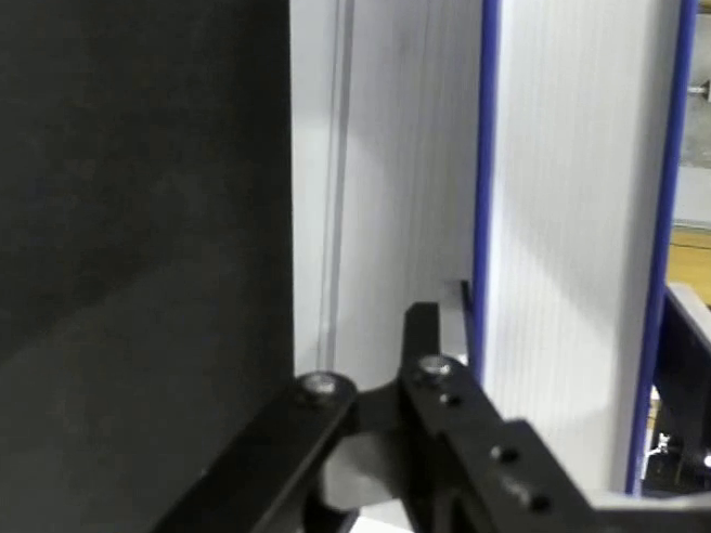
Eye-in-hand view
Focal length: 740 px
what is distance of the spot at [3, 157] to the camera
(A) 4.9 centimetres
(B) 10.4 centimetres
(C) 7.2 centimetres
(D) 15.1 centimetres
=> (B)
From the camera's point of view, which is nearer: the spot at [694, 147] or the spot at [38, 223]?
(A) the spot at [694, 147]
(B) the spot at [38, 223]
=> (B)
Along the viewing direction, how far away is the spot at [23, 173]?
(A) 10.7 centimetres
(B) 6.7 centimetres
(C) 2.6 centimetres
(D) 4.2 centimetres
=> (A)
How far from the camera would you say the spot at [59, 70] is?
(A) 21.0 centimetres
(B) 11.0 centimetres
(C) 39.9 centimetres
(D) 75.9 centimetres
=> (B)
